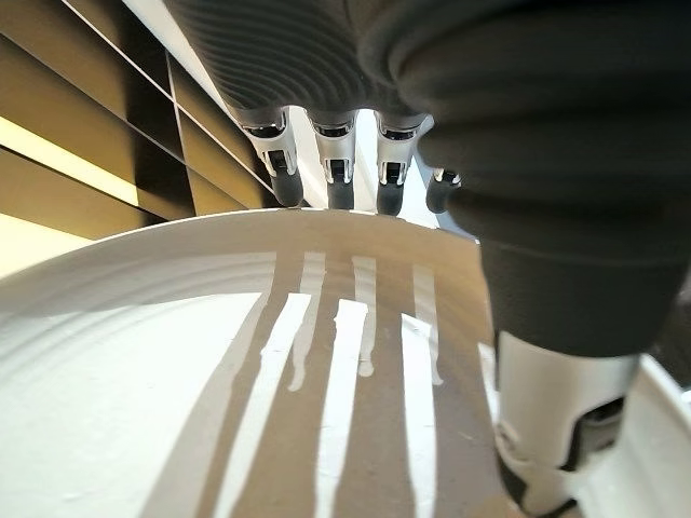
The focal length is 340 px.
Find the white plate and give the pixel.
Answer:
(162,378)

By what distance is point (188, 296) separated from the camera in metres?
0.145

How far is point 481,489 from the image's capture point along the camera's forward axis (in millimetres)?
98

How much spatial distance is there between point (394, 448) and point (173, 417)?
0.240 feet

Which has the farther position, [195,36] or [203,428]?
[203,428]

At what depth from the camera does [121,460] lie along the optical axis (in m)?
0.102

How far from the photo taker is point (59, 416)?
0.109 m

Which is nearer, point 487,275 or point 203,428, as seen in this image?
point 487,275

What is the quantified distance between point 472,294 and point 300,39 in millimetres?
103

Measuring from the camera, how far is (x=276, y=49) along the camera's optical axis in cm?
7.4

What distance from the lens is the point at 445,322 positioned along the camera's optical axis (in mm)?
138

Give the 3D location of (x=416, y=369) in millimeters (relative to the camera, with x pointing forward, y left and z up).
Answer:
(127, -24, -34)

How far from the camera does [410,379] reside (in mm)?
124

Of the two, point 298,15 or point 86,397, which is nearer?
point 298,15

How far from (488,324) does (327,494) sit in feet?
0.269

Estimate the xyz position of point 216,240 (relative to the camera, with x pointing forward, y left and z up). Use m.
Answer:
(0.153, 0.062, 0.017)

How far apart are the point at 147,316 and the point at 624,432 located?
164 millimetres

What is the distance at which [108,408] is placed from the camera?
0.112m
